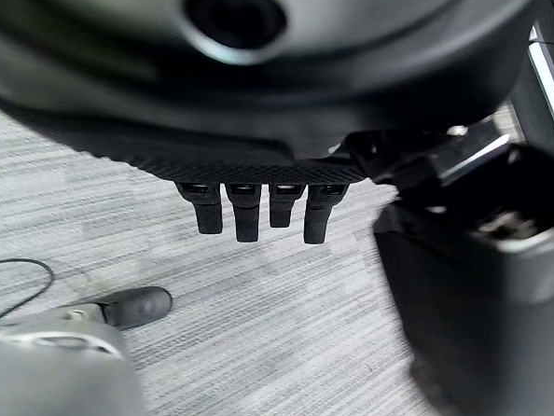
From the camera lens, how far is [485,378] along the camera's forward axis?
0.259 ft

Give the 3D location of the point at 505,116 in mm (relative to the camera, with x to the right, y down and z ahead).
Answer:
(760, -306, 919)

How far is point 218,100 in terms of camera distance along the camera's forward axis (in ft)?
0.180

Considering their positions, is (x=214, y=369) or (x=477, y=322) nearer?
(x=477, y=322)

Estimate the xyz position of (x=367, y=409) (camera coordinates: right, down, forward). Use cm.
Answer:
(21.7, 48.4, 66.3)

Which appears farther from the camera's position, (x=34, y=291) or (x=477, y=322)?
(x=34, y=291)

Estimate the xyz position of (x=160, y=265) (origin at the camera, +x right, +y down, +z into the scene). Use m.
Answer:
(-0.226, 0.112, 0.561)

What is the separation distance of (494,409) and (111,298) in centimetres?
59.7

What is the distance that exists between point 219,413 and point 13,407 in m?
0.459

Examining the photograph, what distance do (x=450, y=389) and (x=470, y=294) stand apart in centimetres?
4.3

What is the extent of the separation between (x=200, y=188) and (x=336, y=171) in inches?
2.63

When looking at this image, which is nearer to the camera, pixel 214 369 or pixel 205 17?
pixel 205 17

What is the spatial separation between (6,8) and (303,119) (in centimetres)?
5.0

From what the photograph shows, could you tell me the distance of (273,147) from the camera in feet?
0.229

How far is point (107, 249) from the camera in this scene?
0.542 m

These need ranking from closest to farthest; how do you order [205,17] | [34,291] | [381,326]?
[205,17], [34,291], [381,326]

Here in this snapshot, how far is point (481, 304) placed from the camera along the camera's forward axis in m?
0.069

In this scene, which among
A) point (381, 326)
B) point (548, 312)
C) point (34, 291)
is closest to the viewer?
point (548, 312)

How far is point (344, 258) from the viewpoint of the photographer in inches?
26.85

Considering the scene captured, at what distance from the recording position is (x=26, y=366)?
0.221 m

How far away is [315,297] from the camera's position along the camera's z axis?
64.7 centimetres

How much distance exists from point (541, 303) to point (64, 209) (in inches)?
25.50

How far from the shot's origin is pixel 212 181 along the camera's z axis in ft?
0.345
